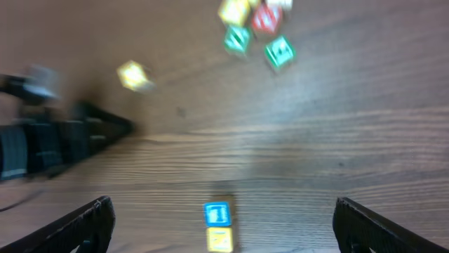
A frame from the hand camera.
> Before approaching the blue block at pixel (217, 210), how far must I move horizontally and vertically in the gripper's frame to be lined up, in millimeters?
7 mm left / 144 mm down
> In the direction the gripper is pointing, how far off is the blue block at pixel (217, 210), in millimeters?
about 143 mm
